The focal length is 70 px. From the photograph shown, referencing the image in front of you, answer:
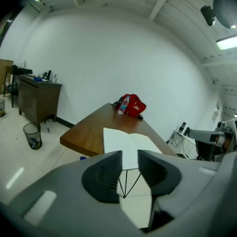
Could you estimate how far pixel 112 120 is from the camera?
1.593 feet

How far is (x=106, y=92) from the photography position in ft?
3.487

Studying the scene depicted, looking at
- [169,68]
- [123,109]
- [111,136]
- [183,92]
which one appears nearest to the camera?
[111,136]

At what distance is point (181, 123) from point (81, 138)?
179.2 centimetres

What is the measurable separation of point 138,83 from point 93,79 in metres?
0.703

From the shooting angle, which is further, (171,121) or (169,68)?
(171,121)

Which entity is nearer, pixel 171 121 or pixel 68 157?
pixel 68 157

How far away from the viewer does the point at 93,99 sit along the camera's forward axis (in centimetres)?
110.6

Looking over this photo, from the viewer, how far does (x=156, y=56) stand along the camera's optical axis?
830 millimetres

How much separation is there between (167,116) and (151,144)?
43.58 inches

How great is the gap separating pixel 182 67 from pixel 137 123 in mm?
1487

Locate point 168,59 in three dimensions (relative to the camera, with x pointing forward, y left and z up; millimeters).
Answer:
(826, -848, 1056)

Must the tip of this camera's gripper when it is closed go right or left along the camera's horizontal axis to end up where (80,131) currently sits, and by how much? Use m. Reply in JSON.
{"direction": "left", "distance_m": 0.168}

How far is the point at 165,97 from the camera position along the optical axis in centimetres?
104.3

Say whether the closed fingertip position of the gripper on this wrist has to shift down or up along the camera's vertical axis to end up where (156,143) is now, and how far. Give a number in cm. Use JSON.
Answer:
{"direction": "down", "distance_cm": 11.5}

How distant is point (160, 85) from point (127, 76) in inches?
22.59

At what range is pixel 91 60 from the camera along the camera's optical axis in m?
0.904

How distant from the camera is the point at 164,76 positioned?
36.67 inches

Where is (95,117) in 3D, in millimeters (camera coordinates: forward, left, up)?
(431, 146, 7)

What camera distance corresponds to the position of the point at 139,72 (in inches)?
37.02

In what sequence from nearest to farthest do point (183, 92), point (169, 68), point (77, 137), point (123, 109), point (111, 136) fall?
1. point (77, 137)
2. point (111, 136)
3. point (123, 109)
4. point (169, 68)
5. point (183, 92)

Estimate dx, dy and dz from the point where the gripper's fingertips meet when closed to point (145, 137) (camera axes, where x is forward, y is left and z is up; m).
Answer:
(0.326, -0.160, -0.074)

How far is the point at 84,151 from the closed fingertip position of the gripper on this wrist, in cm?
16.1

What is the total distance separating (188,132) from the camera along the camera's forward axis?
40.36 inches

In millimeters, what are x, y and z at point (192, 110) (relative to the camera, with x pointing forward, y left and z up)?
(1087, -1682, 189)

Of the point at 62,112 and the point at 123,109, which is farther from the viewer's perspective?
the point at 62,112

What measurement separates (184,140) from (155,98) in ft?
4.329
